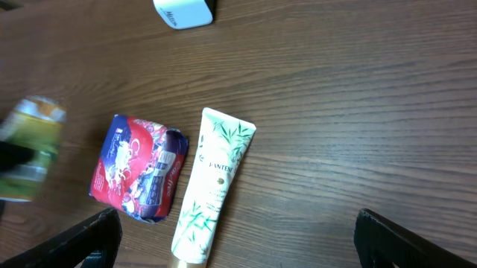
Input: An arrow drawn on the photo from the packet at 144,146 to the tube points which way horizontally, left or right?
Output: Right.
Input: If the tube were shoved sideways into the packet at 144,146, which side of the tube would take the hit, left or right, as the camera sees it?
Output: Left.
